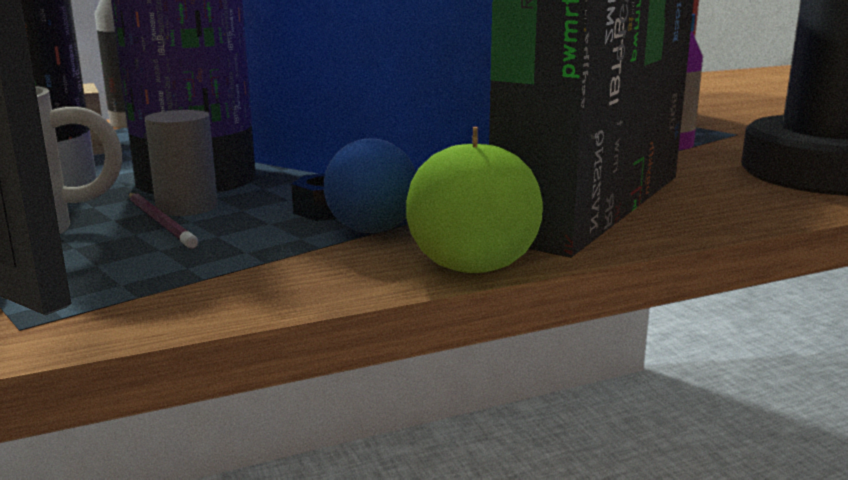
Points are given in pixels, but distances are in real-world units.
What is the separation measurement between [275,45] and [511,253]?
293 millimetres

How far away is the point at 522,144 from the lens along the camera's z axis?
0.453 metres

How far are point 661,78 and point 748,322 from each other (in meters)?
1.436

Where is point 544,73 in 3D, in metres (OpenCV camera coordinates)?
(0.064, -0.088, 0.433)

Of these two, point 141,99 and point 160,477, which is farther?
point 160,477

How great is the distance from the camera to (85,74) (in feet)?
3.457

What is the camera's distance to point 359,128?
0.594m

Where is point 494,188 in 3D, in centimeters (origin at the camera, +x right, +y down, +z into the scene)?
(3.5, -2.5, 40.3)

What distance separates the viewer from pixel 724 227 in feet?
1.664

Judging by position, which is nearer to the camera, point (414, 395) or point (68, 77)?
point (68, 77)

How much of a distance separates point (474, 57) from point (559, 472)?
3.090 feet

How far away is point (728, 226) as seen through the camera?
509 millimetres

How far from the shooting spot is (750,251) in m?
0.481

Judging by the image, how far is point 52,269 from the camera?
0.210 meters

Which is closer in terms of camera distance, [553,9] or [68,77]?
[553,9]

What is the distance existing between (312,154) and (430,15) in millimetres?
151

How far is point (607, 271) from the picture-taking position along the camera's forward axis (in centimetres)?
44.4
